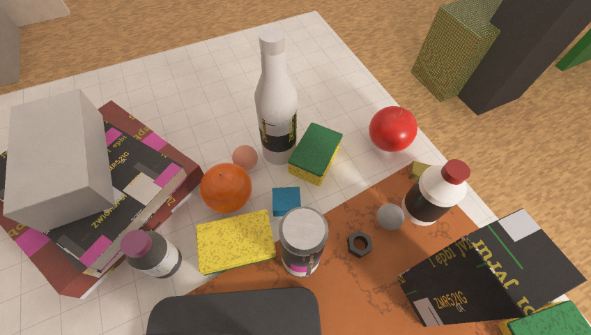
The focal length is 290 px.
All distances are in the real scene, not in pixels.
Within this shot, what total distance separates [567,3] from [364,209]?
3.499ft

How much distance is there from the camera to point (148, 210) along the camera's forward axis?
0.389m

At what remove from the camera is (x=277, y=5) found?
6.000 feet

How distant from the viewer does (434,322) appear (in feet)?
1.124

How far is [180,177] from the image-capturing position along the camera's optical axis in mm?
418

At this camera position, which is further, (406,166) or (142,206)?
(406,166)

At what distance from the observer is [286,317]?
14.55 inches

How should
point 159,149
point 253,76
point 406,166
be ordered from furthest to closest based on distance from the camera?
point 253,76 → point 406,166 → point 159,149

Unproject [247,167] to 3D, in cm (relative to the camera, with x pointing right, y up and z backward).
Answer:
(-7.9, 0.1, -47.0)

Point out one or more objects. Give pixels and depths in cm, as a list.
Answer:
- can (302, 240): 29.6 cm
- block (285, 199): 44.2 cm
- bottle (151, 253): 34.4 cm
- box (490, 275): 22.9 cm

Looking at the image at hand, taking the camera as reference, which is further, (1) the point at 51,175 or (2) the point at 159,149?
(2) the point at 159,149

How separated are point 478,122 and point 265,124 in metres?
1.310

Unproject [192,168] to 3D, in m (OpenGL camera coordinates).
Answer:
(-0.157, -0.002, -0.439)

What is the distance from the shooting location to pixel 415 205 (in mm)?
416

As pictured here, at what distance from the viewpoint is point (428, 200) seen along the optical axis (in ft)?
1.266

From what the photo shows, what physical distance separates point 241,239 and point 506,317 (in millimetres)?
302

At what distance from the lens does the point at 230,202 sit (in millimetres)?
407

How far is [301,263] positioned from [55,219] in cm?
30.2
